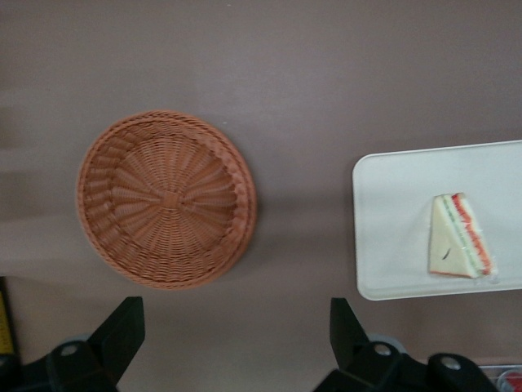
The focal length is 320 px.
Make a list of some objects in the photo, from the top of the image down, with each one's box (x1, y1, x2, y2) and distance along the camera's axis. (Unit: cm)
1. brown wicker basket: [77, 111, 256, 289]; 54.5 cm
2. white rectangular tray: [353, 140, 522, 301]; 54.4 cm

